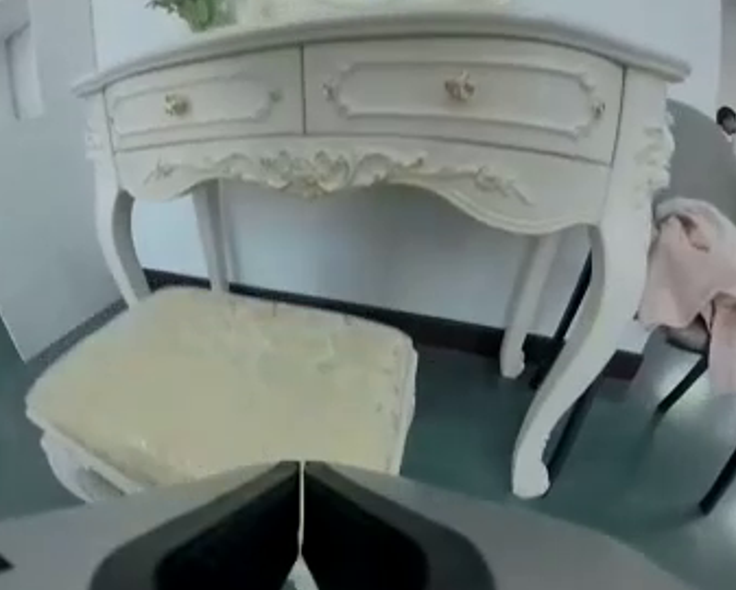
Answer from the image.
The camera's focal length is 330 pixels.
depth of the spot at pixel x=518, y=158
374mm.
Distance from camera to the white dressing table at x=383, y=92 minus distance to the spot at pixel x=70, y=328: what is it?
-538mm.
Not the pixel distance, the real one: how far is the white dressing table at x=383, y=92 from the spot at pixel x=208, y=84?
264mm.
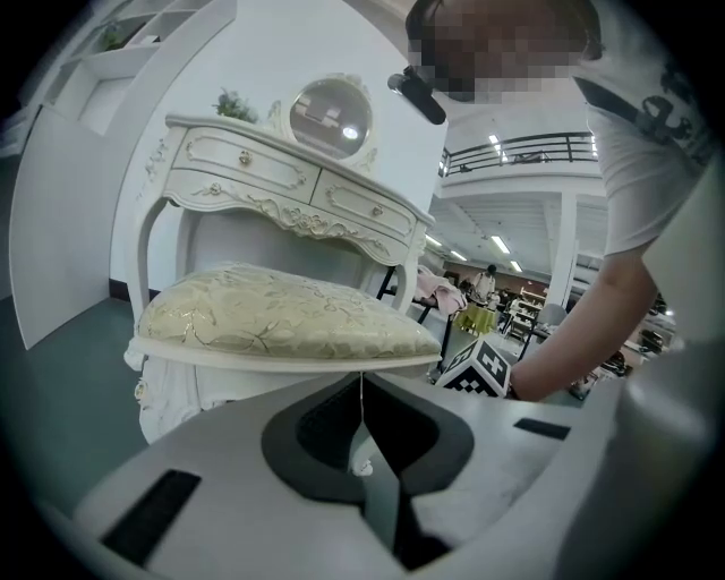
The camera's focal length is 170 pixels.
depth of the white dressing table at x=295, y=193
424mm.
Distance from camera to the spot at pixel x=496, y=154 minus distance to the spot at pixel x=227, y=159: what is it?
1844mm.
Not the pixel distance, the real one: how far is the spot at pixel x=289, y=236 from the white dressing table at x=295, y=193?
430mm.
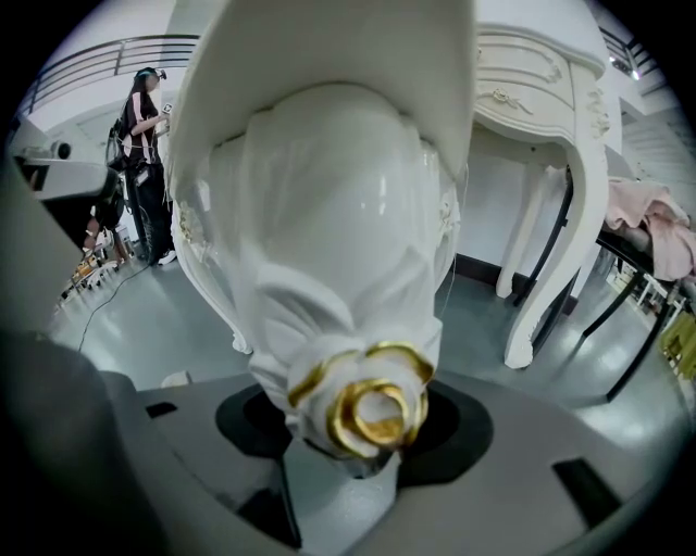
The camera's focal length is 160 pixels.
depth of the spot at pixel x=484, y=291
611mm.
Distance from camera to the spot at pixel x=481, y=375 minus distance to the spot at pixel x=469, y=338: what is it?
-105mm.
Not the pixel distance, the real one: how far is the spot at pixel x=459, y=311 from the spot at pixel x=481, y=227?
378mm.
